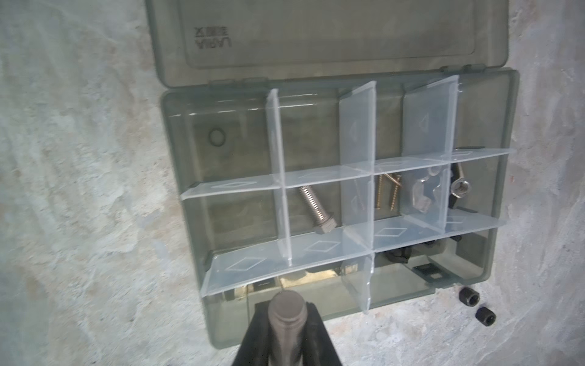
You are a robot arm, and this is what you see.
Which is nearer to us in this shot, the silver bolt near column 287, row 309 or the surface at column 525, row 62?
silver bolt near column 287, row 309
Which is nearer to us in this shot, the surface at column 489, row 85 or the surface at column 51, row 94?
surface at column 51, row 94
What's the as-the-crow-flies distance from the silver bolt near column 287, row 309 to the surface at column 525, row 62, in centimetres? Leave out the unit.
36.3
How far from the camera would you say the surface at column 438, row 183 is, in centimetres? Leave out the unit.
18.6
